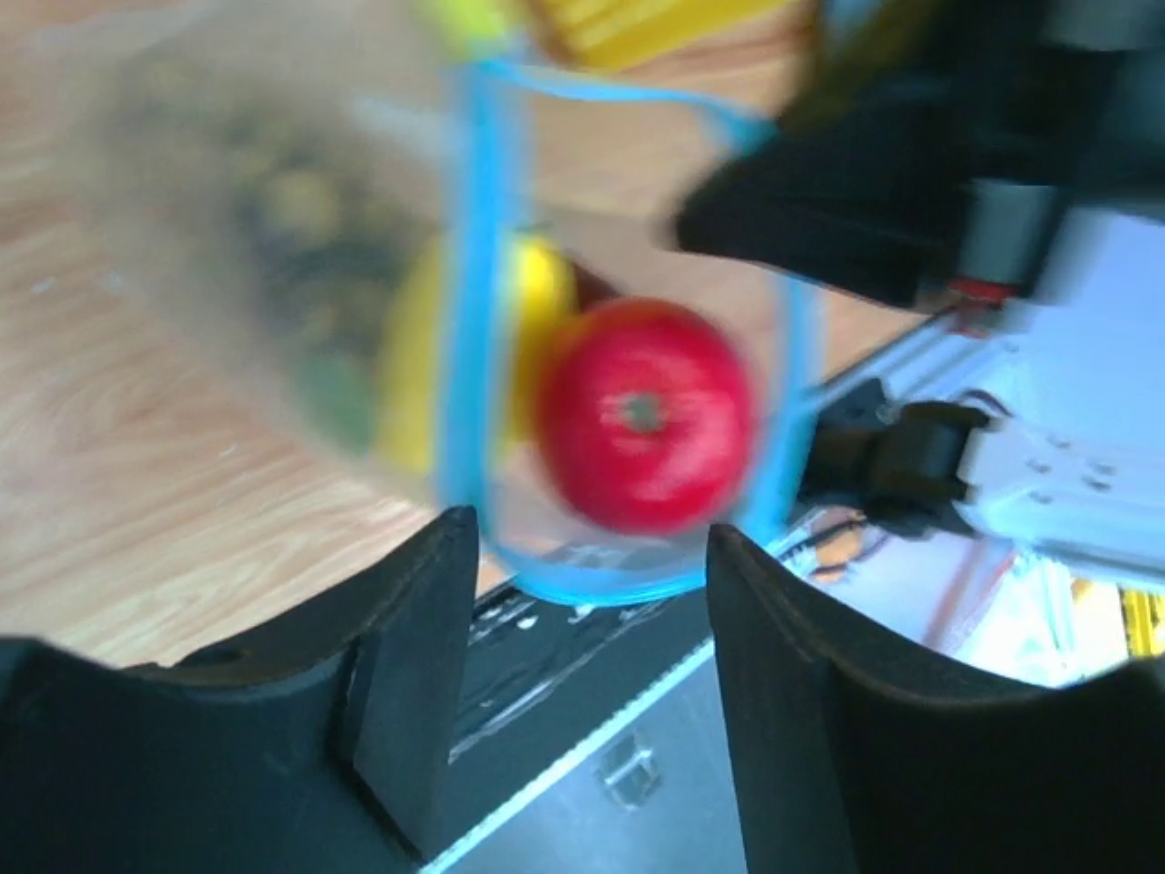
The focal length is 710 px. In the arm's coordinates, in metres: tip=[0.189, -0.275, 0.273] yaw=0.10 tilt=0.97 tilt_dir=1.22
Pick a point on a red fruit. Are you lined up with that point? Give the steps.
Red fruit: pixel (645, 417)
Going straight down, the gripper lands at: (327, 460)
Error right in the image ~ 0.052 m
Error up in the image ~ 0.025 m
Image right, in the arm's axes = (cos(yaw), sin(yaw)) = (cos(0.10), sin(0.10)) = (0.995, 0.100)
Image up, in the arm's axes = (-sin(yaw), cos(yaw)) = (-0.100, 0.995)
Move = error right * image right + error up * image up = 0.052 * (0.995, 0.100) + 0.025 * (-0.100, 0.995) = (0.049, 0.030) m
New position = tip + move = (0.189, -0.275) + (0.049, 0.030) = (0.238, -0.245) m
Distance to move = sqrt(0.049**2 + 0.030**2) = 0.057 m
Lined up (within 0.02 m)? 0.057 >= 0.02, so no
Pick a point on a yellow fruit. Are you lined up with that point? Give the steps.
Yellow fruit: pixel (539, 292)
Going straight down, the gripper lands at: (327, 460)
Error right in the image ~ 0.037 m
Error up in the image ~ 0.069 m
Image right, in the arm's axes = (cos(yaw), sin(yaw)) = (cos(0.10), sin(0.10)) = (0.995, 0.100)
Image up, in the arm's axes = (-sin(yaw), cos(yaw)) = (-0.100, 0.995)
Move = error right * image right + error up * image up = 0.037 * (0.995, 0.100) + 0.069 * (-0.100, 0.995) = (0.030, 0.072) m
New position = tip + move = (0.189, -0.275) + (0.030, 0.072) = (0.219, -0.203) m
Distance to move = sqrt(0.030**2 + 0.072**2) = 0.078 m
Lined up (within 0.02 m)? 0.078 >= 0.02, so no
